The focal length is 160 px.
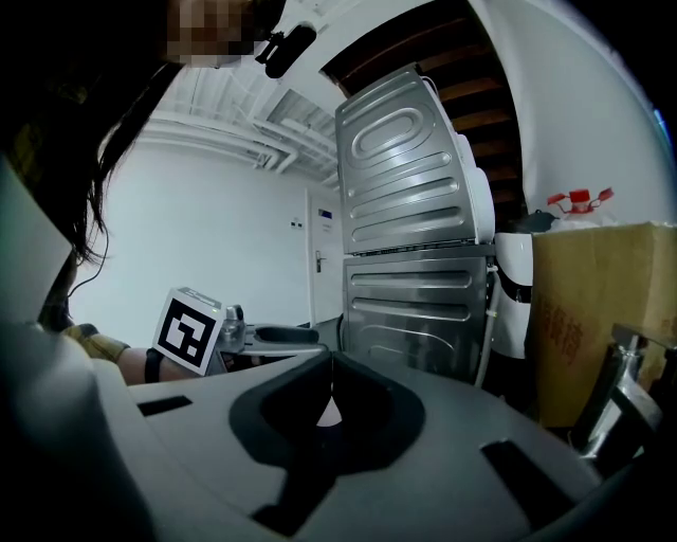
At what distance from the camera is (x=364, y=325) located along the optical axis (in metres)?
0.587

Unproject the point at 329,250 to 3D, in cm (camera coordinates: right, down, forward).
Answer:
(-10.4, -37.1, 243.0)

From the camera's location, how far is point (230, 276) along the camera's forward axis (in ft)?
4.894

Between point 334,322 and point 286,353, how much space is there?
7.562 feet

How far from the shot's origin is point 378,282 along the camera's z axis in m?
0.542

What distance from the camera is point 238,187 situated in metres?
1.523

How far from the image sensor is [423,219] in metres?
0.422

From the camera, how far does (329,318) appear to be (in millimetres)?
2410

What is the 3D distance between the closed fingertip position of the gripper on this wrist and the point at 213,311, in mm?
112

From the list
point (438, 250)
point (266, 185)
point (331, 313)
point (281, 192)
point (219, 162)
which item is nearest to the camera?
point (438, 250)

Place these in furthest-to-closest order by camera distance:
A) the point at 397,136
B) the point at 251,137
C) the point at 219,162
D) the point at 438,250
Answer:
the point at 219,162 → the point at 251,137 → the point at 397,136 → the point at 438,250

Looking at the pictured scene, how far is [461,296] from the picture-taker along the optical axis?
0.361 m

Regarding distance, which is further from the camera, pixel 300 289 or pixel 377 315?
pixel 300 289

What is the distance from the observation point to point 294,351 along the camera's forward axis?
16.1 centimetres

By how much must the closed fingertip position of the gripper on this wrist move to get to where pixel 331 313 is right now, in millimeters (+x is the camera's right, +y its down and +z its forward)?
(-65, 558, 2339)

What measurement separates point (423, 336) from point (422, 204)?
1.291 ft

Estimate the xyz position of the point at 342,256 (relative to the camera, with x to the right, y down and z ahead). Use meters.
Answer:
(0.097, -0.293, 2.607)

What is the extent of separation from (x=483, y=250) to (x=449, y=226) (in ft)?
0.367

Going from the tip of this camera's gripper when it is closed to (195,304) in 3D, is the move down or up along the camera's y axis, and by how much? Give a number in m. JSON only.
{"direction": "up", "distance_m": 0.025}

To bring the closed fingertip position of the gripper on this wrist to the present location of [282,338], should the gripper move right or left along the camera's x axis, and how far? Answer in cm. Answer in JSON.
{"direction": "left", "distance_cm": 7.1}

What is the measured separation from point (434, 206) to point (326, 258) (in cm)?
203.9

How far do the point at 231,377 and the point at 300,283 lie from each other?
2.076m

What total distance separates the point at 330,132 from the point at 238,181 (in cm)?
124.3

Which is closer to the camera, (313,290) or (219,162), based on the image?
(219,162)

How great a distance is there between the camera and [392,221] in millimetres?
489

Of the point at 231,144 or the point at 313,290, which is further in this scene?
the point at 313,290

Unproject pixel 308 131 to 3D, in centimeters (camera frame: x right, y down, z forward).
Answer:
(-28.7, -146.9, 131.5)
